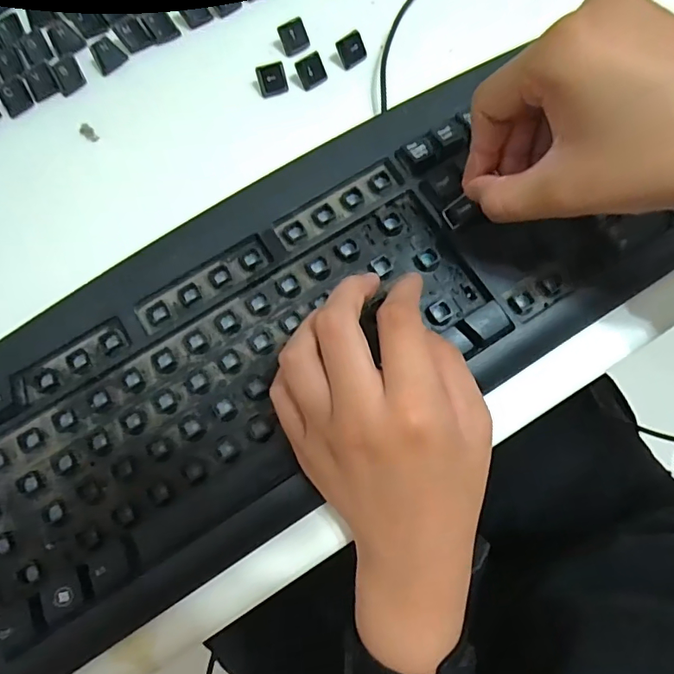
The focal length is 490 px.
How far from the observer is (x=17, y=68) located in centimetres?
31.2

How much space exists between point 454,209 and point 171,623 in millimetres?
252

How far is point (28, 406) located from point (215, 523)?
11.2cm

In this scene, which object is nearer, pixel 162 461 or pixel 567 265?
pixel 162 461

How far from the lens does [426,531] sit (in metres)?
0.20

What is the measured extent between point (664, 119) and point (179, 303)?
0.743ft

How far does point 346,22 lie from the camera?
1.081 ft

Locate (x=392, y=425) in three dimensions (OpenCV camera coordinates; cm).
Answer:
(2.2, 3.4, 19.0)

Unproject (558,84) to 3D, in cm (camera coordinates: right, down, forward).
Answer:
(8.1, -9.2, 17.9)

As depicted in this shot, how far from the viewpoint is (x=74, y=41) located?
319 mm

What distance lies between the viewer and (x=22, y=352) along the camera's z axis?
0.843 feet

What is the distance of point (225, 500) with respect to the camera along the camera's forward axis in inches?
9.37

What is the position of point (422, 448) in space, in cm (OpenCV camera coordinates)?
(3.3, 4.3, 19.0)

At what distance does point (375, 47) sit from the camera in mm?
319

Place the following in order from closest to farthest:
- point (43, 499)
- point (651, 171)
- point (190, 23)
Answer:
point (651, 171)
point (43, 499)
point (190, 23)

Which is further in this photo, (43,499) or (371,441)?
(43,499)

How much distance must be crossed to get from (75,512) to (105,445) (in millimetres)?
34

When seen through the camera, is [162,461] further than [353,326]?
Yes

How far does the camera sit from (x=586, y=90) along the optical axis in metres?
0.18

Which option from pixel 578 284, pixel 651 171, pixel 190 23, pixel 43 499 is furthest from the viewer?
pixel 190 23

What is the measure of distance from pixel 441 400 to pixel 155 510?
0.15 meters

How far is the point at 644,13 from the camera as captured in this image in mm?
172

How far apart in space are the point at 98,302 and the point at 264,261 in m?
0.09
